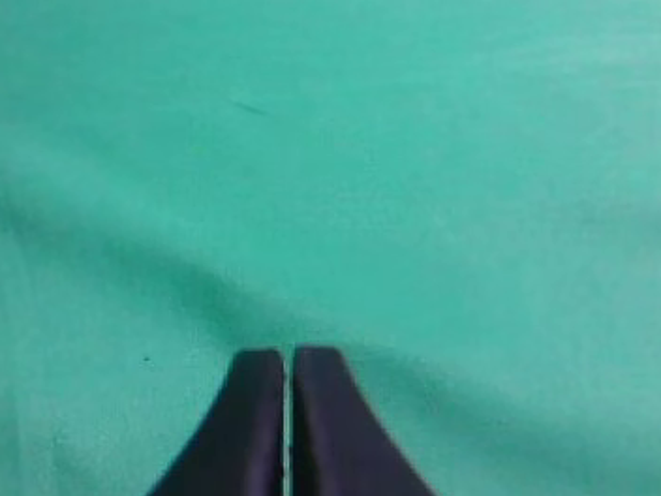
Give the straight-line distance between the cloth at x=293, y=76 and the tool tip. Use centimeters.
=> 25.6 centimetres in a straight line.
